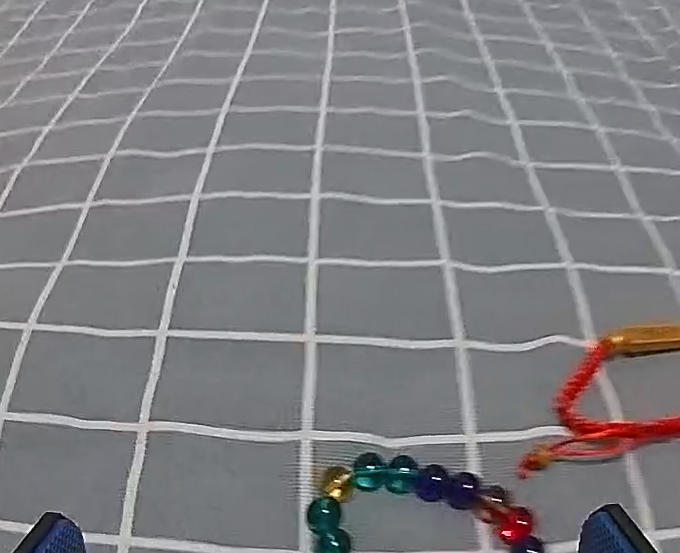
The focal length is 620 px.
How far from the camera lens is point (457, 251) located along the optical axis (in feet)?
0.752

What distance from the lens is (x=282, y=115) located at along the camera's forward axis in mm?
297

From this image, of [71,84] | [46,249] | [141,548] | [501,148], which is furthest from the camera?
[71,84]

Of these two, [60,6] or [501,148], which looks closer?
[501,148]

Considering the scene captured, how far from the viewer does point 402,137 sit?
28.6cm

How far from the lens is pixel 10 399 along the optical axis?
6.88 inches

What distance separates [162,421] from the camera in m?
0.173

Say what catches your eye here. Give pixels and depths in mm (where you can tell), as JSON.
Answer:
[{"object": "multi-coloured glass bead bracelet", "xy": [441, 486]}, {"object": "grey checked bedspread", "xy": [295, 115], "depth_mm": 297}, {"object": "red cord bracelet", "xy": [653, 336]}]

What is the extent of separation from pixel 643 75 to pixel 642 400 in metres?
0.280

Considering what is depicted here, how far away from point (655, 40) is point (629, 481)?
393 millimetres

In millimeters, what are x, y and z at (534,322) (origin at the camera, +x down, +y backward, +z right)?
(15, -205, 67)

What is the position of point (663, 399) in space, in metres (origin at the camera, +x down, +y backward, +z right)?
(0.038, -0.181, 0.107)

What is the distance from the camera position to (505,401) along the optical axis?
0.596 ft

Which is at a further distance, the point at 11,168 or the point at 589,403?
the point at 11,168

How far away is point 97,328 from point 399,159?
148 mm

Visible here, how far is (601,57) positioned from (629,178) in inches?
5.97

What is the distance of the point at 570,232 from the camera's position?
0.241 m

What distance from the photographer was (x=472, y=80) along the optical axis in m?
0.335
